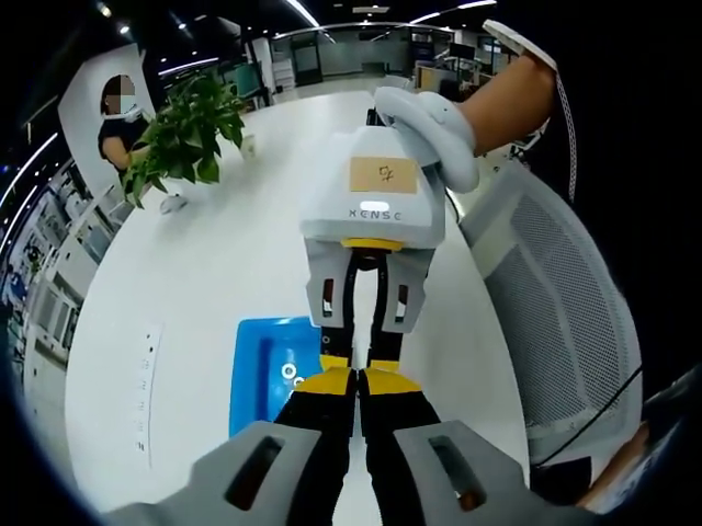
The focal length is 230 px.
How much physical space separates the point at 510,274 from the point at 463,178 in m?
0.329

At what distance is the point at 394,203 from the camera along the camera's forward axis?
0.080 meters

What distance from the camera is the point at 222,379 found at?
0.260 m

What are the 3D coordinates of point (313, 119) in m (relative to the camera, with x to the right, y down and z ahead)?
(-0.191, -0.651, 0.888)

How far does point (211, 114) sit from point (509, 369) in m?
0.766

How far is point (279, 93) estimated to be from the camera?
4729mm

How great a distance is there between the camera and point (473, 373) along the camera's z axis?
0.802ft

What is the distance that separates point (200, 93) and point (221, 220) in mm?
357

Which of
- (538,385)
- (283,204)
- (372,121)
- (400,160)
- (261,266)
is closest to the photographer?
(400,160)

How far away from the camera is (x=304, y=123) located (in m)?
0.871

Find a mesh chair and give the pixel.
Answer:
(559, 306)

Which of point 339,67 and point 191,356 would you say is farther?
point 339,67

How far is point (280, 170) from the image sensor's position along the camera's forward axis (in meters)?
0.592

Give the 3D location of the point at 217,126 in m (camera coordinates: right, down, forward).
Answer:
(-0.335, -0.335, 0.416)

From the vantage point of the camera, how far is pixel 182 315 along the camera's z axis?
0.329 metres

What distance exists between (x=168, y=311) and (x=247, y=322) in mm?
241

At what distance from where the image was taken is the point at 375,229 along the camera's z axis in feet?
0.276

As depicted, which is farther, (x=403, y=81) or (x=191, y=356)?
(x=403, y=81)
